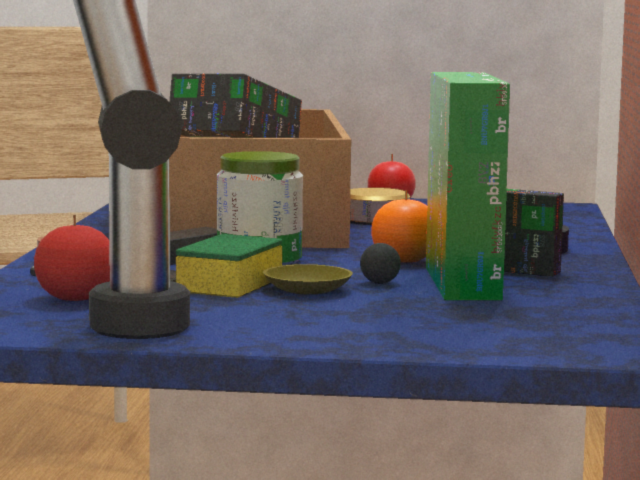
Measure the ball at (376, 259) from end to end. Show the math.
Real size ≈ 4.0 cm
Opposite edges: (366, 249), (394, 277)
Size in the image = √((394 − 366)² + (277 − 249)²) = 40 px
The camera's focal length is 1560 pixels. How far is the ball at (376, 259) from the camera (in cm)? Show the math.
Depth = focal length × real size ÷ size in the image = 1560 × 4.0 ÷ 40 = 156.0 cm
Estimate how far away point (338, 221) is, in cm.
171.2
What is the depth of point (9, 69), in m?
3.192
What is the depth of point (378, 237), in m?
1.613
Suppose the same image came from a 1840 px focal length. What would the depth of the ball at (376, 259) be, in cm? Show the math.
Depth = focal length × real size ÷ size in the image = 1840 × 4.0 ÷ 40 = 184.0 cm
